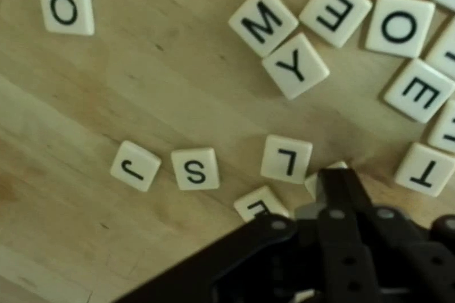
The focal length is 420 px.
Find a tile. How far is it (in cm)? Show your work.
Location: (421, 88)
Opposite edges: (404, 113), (436, 70)
Span in the image = √((436 - 404)² + (113 - 70)²) = 54 px
Real span ≈ 1.8 cm
Distance from the camera = focal length · real span / span in the image = 420 · 1.8 / 54 = 14.0 cm
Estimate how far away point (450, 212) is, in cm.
17.4
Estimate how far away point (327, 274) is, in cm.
9.2
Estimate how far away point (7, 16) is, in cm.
16.6
